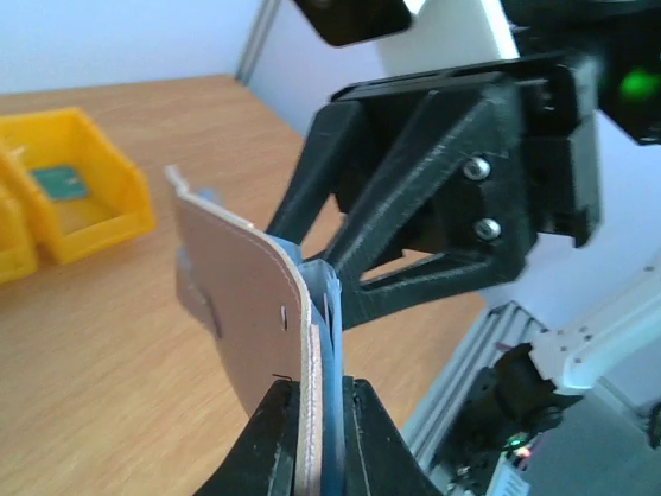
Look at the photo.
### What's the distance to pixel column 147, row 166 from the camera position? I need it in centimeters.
67.0 cm

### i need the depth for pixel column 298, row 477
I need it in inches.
2.6 in

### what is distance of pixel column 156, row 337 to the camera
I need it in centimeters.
49.7 cm

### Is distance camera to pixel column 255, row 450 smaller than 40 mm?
nope

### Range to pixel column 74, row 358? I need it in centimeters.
44.2 cm

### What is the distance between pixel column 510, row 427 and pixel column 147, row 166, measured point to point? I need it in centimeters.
59.8 cm

